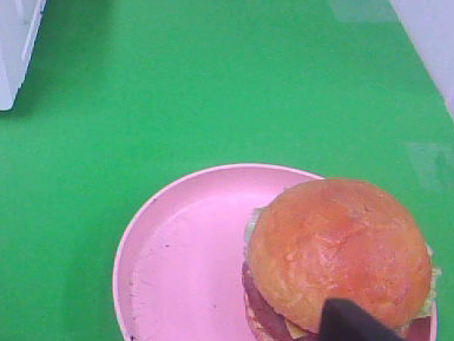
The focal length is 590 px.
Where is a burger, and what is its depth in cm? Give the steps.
Location: (337, 263)
Edges: (246, 297), (423, 235)
Apparent size = sqrt((423 - 246)^2 + (297 - 235)^2) = 188 px
True size: about 10.9 cm
Depth = focal length * true size / apparent size = 590 * 10.9 / 188 = 34.2 cm
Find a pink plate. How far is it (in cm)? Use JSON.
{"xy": [183, 296], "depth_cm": 40.7}
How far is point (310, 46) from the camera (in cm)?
61.6
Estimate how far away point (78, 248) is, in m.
0.44
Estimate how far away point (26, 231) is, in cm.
44.8
